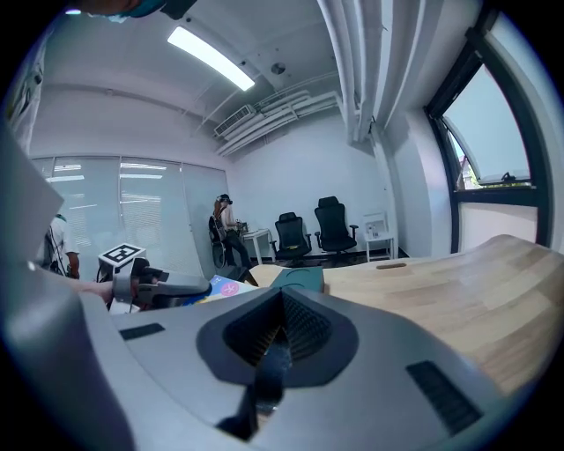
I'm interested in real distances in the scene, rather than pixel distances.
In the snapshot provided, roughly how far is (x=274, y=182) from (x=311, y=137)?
116.7 cm

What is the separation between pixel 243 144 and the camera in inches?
103.73

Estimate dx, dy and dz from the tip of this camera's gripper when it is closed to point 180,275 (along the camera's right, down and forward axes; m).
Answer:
(-0.142, 0.023, 0.052)

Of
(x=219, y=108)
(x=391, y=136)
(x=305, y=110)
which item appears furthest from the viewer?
(x=219, y=108)

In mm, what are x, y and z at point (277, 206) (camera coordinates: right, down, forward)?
(-107, -346, 2774)

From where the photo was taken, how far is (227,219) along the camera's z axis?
221.0 centimetres

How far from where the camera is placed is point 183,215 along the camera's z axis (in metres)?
2.114

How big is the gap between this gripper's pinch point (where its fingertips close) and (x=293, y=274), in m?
0.346

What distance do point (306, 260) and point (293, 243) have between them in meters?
0.528

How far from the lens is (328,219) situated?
220.0 centimetres

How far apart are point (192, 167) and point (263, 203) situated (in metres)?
1.714

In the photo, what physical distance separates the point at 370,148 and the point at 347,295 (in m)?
2.505

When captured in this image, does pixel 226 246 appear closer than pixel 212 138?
Yes

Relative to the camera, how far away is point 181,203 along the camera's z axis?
6.897ft

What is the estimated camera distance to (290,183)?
258.3cm

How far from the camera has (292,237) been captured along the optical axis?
2.357m

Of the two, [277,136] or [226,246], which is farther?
[277,136]

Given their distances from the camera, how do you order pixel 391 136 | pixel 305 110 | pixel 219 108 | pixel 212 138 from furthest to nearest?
pixel 212 138, pixel 219 108, pixel 305 110, pixel 391 136

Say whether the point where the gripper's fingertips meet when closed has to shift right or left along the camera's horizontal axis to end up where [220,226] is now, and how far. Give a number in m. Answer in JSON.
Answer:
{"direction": "left", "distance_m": 1.028}

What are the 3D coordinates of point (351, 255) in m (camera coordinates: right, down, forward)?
(1.229, 0.589, 2.179)

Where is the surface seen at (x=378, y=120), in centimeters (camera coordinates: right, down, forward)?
(129.9, -138.9, 128.9)

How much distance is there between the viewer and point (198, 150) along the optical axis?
96.64 inches

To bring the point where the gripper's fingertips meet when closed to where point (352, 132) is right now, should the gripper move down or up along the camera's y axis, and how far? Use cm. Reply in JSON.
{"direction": "up", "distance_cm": 139.7}

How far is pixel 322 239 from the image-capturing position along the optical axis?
2.211 metres

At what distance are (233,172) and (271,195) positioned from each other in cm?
134.5

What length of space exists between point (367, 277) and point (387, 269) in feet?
0.330

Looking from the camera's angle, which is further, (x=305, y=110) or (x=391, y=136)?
(x=305, y=110)
